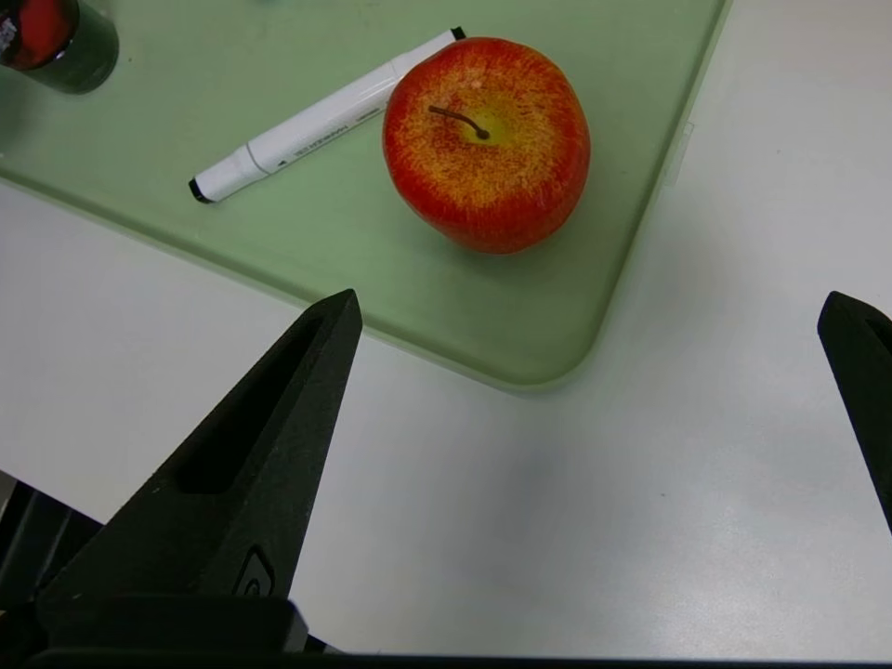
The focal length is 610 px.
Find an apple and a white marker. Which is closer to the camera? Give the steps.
Apple: pixel (487, 126), depth ≈ 21.8 cm
White marker: pixel (359, 100), depth ≈ 28.0 cm
Compare the depths: 21.8 < 28.0
Answer: apple
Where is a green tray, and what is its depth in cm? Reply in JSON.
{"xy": [230, 61], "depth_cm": 30.9}
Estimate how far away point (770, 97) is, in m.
0.264
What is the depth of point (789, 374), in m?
0.254
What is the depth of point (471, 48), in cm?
21.4
